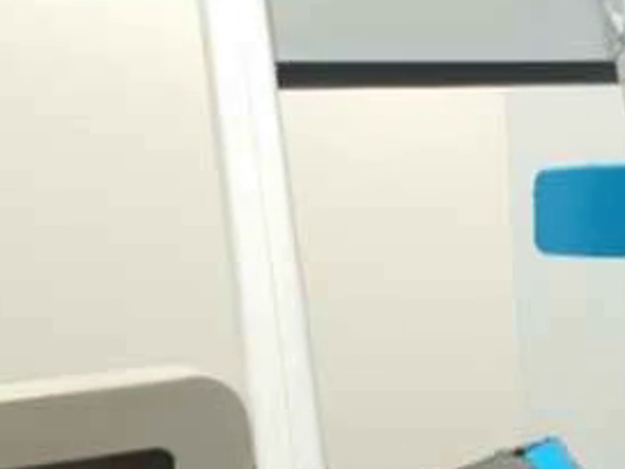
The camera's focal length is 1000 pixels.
what is distance of point [469, 150] to the camera
The depth is 893 millimetres.
How much is the distance from point [357, 332] to point [481, 150]?
Around 198 millimetres, point to point.
depth from camera for point [253, 19]
Depth: 338 millimetres.
Give me the range from the camera to point [97, 221].
Roughly 812 millimetres.
Determine whether point [14, 458] or point [357, 332] is closer to the camera.
That would be point [14, 458].
Which is farther away in this picture, point [178, 380] or point [481, 150]?
Point [481, 150], it's more distant.
